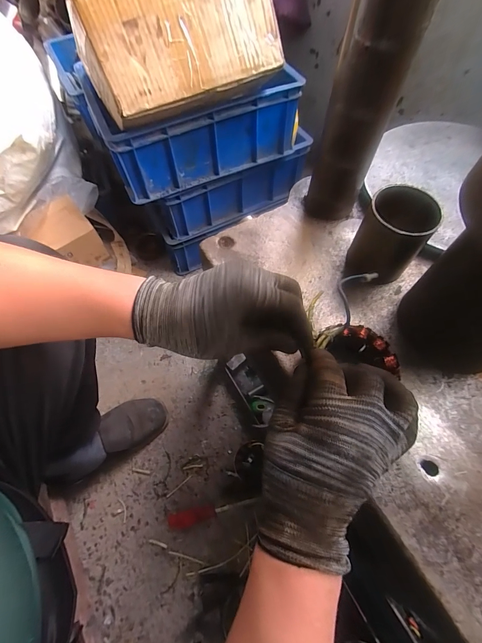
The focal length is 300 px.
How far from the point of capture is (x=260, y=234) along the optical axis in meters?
0.400

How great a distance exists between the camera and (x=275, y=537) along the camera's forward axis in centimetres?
21.3

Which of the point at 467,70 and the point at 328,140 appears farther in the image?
the point at 467,70

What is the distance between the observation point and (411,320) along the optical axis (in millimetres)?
333

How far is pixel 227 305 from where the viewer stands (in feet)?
0.763

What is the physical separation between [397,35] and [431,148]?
263mm

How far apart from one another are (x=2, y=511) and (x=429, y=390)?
1.409 feet

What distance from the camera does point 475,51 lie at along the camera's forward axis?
0.668 m

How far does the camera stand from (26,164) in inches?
20.46

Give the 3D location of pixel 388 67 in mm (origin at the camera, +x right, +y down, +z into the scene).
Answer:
(124, -213, 254)

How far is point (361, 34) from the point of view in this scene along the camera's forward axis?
0.248 metres

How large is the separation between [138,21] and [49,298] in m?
0.437

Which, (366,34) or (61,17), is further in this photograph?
(61,17)

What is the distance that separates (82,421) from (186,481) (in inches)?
10.74

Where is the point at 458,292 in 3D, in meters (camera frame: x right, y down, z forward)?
(0.221, -0.029, 0.307)

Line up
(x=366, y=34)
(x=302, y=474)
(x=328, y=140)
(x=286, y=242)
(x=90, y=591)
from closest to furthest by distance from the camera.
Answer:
1. (x=302, y=474)
2. (x=366, y=34)
3. (x=328, y=140)
4. (x=286, y=242)
5. (x=90, y=591)

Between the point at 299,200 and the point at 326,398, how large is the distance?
30.7cm

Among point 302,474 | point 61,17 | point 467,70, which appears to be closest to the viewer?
point 302,474

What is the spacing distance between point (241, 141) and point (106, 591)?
0.940 m

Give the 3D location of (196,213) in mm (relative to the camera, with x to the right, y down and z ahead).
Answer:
(-111, -271, 755)

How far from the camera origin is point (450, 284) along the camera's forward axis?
308mm

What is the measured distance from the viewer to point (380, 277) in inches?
14.08

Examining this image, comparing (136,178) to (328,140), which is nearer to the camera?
(328,140)
